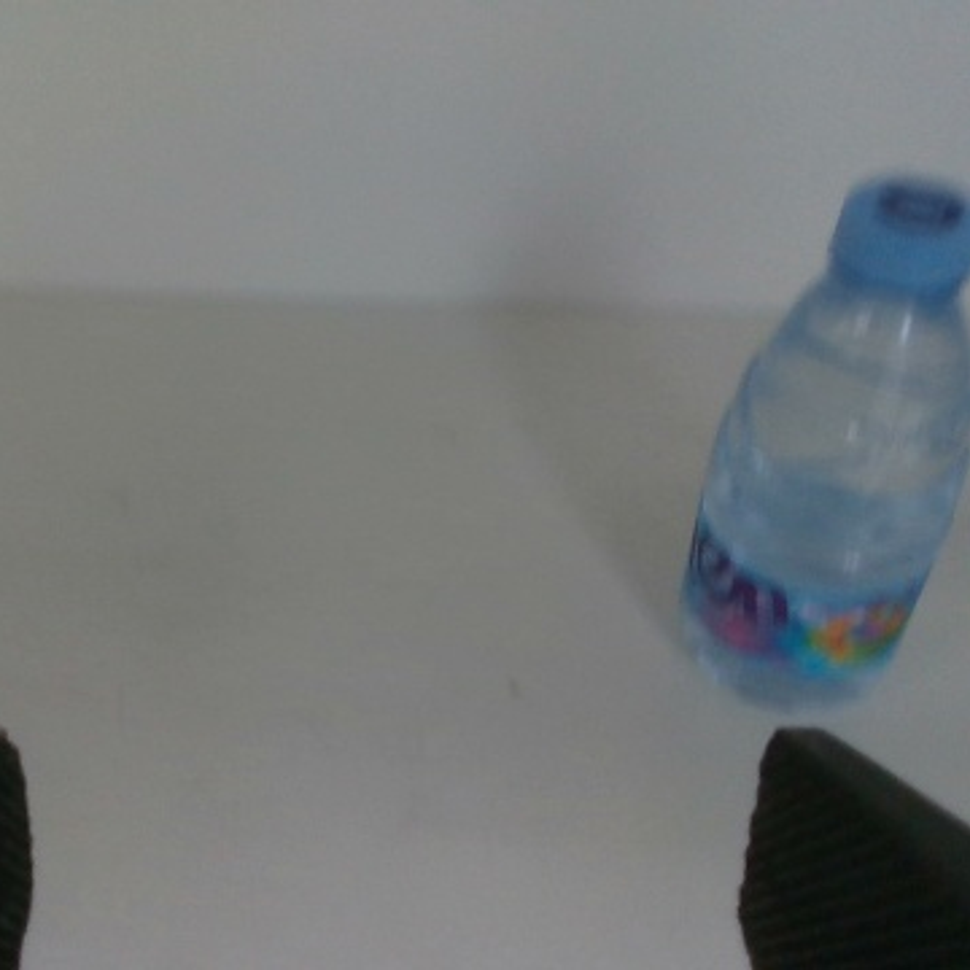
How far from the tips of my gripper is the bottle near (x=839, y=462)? Roughly 22.4 cm.
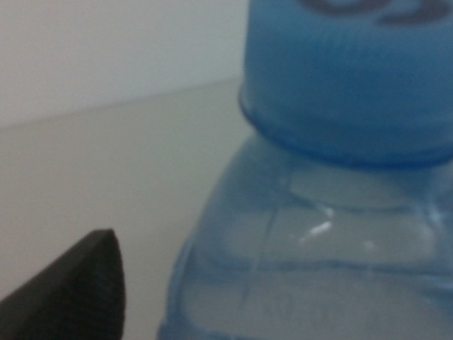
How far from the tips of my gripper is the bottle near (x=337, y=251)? Roughly 16.3 cm.
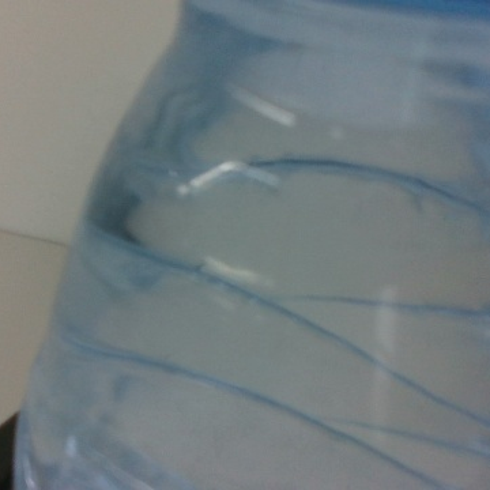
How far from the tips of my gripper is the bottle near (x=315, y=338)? Roughly 22.9 cm.
